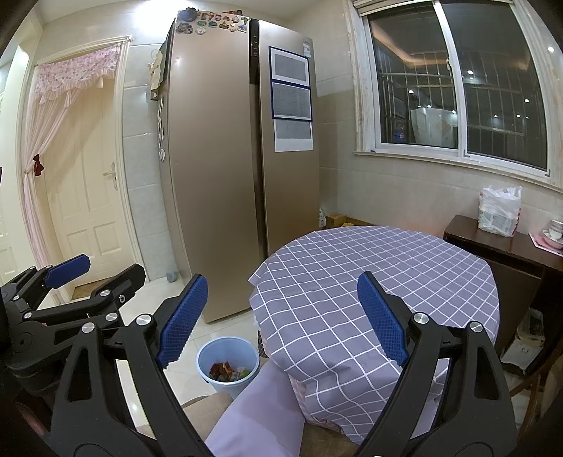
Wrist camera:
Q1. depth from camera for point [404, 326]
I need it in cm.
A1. 6.7 cm

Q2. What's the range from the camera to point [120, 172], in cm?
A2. 125.2 cm

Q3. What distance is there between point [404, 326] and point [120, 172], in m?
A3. 1.766 m

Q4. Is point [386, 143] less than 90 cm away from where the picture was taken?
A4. No

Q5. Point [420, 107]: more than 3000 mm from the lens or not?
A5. No

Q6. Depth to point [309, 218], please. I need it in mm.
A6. 1427 mm

